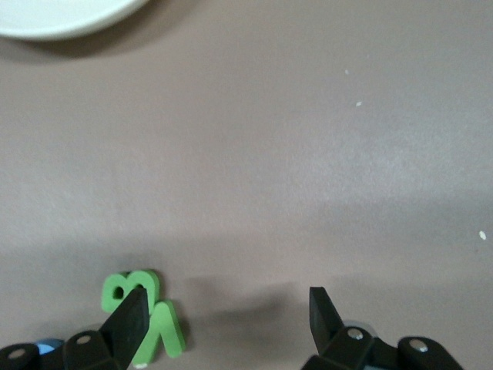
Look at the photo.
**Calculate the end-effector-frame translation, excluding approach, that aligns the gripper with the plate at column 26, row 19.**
left 0.127 m; up 0.160 m

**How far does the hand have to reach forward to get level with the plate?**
~0.041 m

